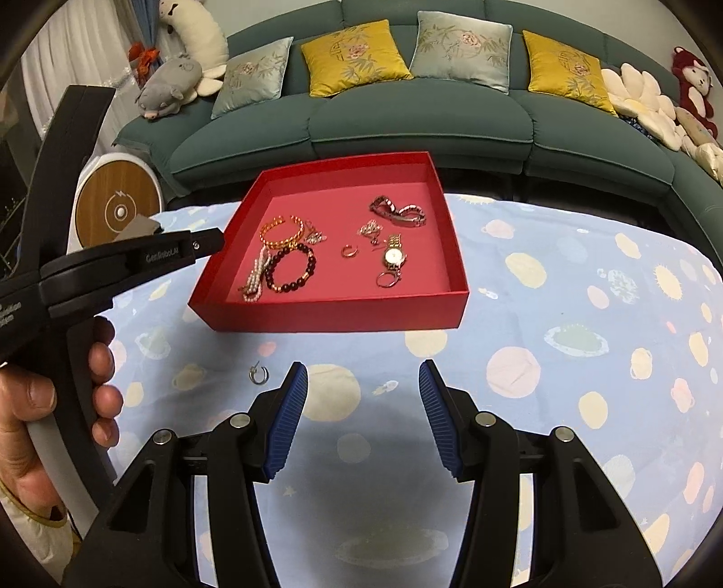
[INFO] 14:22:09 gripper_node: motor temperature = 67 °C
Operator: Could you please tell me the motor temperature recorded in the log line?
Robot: 67 °C
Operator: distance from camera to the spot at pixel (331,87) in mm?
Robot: 887
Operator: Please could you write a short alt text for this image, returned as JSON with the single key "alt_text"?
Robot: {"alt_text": "Gripper above a patterned tablecloth with a red tray of jewellery, in front of a green sofa with cushions"}
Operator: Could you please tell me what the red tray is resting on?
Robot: A light blue patterned tablecloth
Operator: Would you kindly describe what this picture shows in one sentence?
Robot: A hand-held black gripper is positioned over a table with a light blue patterned cloth, where a red tray holds bracelets, watches and other jewellery, with a green sofa and cushions in the background.
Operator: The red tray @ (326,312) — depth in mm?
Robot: 214
